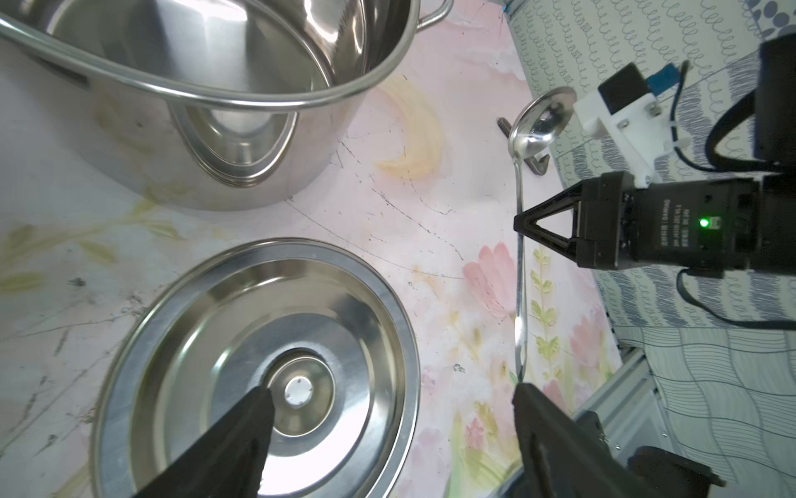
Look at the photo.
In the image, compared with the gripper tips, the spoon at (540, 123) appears higher.
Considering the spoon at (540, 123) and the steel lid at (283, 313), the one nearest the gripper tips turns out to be the steel lid.
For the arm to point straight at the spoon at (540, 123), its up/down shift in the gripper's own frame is 2.4 inches up.
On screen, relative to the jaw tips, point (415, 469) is lower.
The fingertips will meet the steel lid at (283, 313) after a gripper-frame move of 3.9 inches to the left, 3.2 inches down and 5.4 inches forward.
